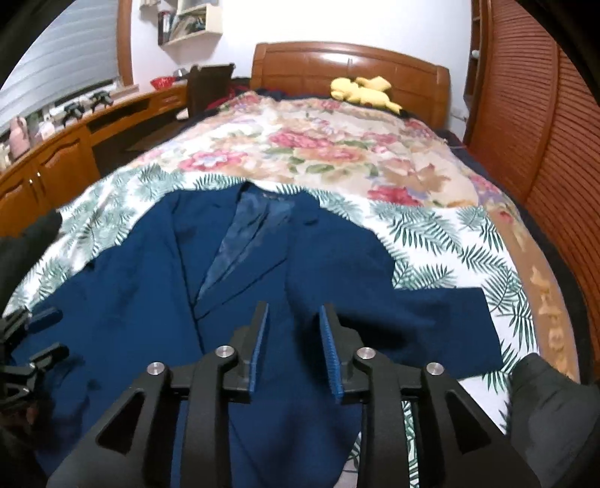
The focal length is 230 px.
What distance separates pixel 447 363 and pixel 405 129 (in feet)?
4.098

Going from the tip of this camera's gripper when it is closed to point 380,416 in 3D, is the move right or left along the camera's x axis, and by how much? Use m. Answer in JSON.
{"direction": "right", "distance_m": 0.022}

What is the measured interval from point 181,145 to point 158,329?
791 mm

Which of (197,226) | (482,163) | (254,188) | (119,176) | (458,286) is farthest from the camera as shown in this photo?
(482,163)

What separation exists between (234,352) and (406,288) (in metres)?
0.290

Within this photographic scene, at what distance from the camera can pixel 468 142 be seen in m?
0.993

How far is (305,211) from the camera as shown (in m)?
0.394

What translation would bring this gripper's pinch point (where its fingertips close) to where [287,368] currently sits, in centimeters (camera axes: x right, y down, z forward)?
(-0.8, 8.2, 7.8)

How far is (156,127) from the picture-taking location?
4.172ft

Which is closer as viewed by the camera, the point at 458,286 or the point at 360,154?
the point at 458,286

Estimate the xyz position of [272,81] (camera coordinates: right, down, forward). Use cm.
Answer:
(-16.2, -124.7, 138.0)

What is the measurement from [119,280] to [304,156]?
0.589m

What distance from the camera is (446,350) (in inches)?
7.88

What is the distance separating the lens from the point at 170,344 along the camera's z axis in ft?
0.724

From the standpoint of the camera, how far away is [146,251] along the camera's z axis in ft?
0.972

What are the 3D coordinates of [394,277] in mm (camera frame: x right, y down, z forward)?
(148, 41, 315)

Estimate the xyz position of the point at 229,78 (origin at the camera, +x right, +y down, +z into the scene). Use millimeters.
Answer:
(-428, -1133, 1178)

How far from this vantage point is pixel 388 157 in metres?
0.668

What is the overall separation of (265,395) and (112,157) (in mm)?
1529

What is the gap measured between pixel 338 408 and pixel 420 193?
50.5cm

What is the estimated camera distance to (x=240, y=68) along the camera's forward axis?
1.443 metres

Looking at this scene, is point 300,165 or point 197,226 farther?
point 300,165

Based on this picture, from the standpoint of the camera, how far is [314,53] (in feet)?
3.982

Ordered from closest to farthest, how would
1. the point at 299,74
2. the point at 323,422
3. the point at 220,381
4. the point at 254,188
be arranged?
the point at 220,381 < the point at 323,422 < the point at 254,188 < the point at 299,74

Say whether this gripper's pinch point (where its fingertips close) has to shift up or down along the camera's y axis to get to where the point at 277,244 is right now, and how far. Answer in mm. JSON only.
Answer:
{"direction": "up", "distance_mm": 43}

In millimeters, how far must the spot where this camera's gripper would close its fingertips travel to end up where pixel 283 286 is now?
162

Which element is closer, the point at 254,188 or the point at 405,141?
the point at 254,188
